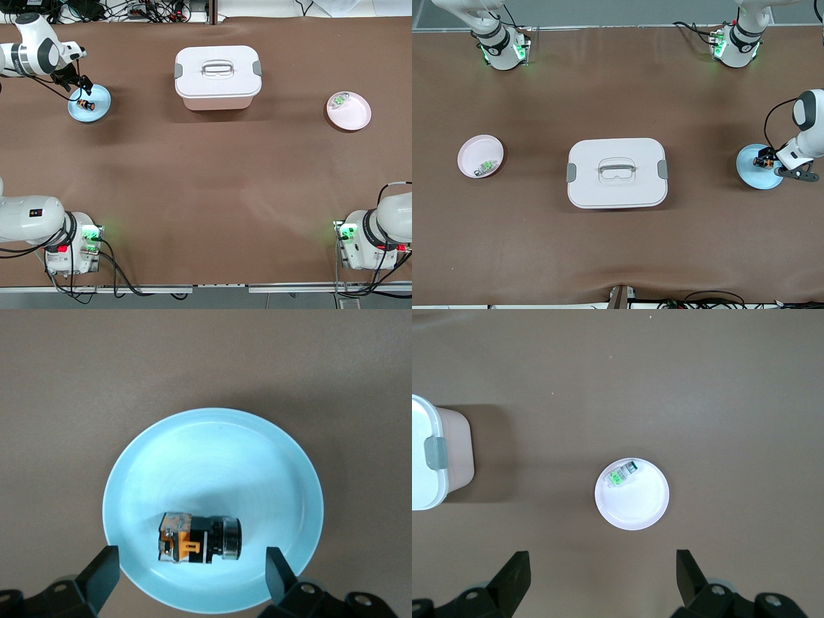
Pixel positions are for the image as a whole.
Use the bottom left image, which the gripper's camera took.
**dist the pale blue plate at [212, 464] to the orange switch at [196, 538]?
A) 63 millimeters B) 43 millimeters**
A)

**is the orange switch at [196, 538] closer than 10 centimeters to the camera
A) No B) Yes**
A)

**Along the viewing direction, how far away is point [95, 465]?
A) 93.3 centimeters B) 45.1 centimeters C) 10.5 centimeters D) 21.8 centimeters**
D)

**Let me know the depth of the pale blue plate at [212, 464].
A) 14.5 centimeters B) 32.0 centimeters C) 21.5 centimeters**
C)

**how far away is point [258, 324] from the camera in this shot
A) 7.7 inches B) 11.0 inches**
A)

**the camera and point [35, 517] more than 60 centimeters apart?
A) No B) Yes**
A)

